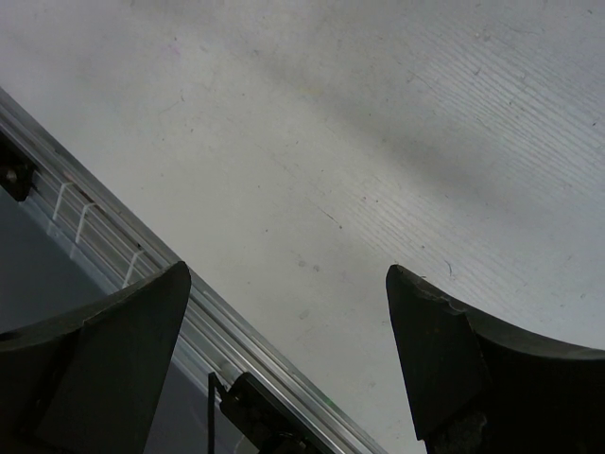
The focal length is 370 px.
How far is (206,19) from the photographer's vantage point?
345mm

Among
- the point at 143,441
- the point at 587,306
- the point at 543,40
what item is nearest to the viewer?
the point at 143,441

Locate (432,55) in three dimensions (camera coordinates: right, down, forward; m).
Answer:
(0.096, -0.131, 0.272)

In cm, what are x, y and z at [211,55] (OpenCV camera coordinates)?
(-8.7, -16.9, 35.1)

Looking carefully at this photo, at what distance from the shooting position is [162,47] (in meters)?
0.37

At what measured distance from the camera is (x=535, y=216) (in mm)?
265

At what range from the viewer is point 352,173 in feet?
1.04

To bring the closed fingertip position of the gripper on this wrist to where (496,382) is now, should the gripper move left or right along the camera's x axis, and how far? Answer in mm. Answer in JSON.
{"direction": "right", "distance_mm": 42}

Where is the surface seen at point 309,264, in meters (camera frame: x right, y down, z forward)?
(0.006, 0.030, 0.354)

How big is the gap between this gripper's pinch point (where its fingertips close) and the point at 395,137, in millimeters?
191

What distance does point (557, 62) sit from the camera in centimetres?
24.1

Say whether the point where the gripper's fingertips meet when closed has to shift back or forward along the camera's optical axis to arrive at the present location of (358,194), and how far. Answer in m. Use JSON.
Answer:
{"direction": "forward", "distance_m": 0.170}

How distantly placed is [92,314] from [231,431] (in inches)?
16.94

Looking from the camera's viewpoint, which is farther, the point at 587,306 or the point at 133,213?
the point at 133,213

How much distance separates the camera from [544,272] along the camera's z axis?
271mm

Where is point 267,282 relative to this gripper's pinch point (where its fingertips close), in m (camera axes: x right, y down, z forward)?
(-0.029, 0.034, 0.231)

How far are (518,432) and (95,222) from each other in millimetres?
521

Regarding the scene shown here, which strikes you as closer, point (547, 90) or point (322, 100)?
point (547, 90)

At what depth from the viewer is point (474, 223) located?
284 millimetres

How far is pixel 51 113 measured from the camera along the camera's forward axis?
470 millimetres

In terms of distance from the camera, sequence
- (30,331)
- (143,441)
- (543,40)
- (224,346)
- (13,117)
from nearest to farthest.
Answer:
1. (30,331)
2. (143,441)
3. (543,40)
4. (224,346)
5. (13,117)

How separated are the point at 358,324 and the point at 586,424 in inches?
11.86

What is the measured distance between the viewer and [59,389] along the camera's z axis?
71 mm

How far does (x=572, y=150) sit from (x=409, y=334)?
0.704 feet

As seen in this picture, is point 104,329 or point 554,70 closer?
point 104,329

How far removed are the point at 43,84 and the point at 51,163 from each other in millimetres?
99

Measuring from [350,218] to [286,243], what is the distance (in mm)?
70
